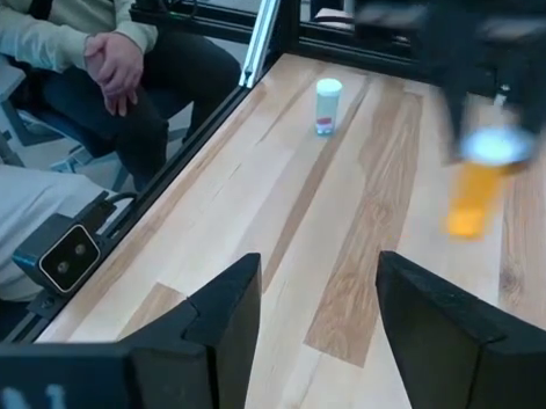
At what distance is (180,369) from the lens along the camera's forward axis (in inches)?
1.92

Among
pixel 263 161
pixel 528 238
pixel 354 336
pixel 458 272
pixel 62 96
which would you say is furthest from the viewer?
pixel 62 96

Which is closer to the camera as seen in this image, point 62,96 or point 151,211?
point 151,211

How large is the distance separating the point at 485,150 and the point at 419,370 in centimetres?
14.2

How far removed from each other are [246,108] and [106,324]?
0.983ft

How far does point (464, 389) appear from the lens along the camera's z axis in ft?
0.204

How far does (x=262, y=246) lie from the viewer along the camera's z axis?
0.341 meters

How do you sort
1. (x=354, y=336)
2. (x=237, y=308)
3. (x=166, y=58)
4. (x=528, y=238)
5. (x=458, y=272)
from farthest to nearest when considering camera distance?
1. (x=166, y=58)
2. (x=528, y=238)
3. (x=458, y=272)
4. (x=354, y=336)
5. (x=237, y=308)

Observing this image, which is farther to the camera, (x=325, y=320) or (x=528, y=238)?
(x=528, y=238)

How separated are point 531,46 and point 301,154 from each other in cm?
25.6

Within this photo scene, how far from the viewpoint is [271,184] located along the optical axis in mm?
390

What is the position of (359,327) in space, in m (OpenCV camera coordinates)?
(0.067, 0.095, 0.289)

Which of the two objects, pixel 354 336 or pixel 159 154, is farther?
pixel 159 154

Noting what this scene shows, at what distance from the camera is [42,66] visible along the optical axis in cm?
82.3

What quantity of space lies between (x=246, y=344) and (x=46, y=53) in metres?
0.918

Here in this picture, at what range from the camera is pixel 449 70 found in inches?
7.95

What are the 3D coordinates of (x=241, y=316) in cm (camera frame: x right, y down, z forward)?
(-0.6, 2.4, 7.9)

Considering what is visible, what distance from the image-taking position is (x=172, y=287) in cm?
31.4

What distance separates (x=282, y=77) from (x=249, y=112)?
0.313ft

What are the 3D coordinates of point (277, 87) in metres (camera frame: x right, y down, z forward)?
(0.007, -0.159, 0.512)

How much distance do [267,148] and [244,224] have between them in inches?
4.32

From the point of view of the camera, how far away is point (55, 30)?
2.579 ft

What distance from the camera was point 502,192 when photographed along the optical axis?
0.376 meters
